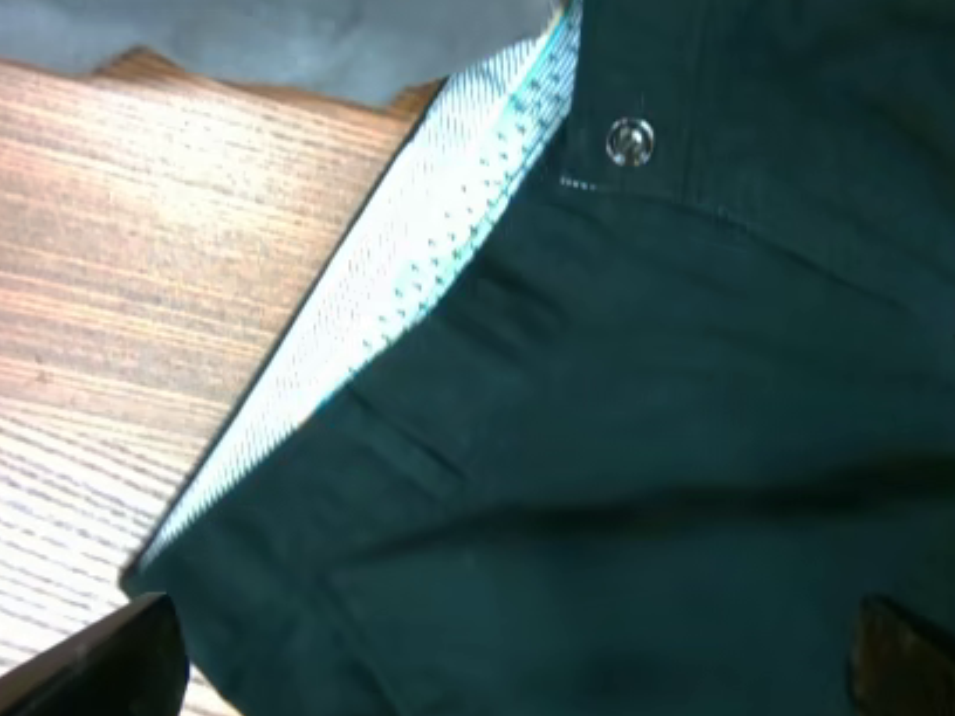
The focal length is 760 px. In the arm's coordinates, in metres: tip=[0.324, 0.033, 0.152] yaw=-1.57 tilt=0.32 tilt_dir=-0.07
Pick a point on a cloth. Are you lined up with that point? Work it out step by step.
Cloth: pixel (347, 19)
Where the gripper would land: (508, 400)
Error right in the picture ≈ -0.044 m
Error up in the picture ≈ 0.112 m
Picture right, in the arm's axes = (cos(yaw), sin(yaw)) = (cos(-1.57), sin(-1.57)) = (0.001, -1.000)
Picture up, in the arm's axes = (-sin(yaw), cos(yaw)) = (1.000, 0.001)
Move = error right * picture right + error up * picture up = -0.044 * (0.001, -1.000) + 0.112 * (1.000, 0.001) = (0.112, 0.044) m
New position = tip + move = (0.324, 0.033) + (0.112, 0.044) = (0.436, 0.077) m
Length of the move = sqrt(0.112^2 + 0.044^2) = 0.120 m
Lined up (within 0.02 m)? 0.120 >= 0.02, so no
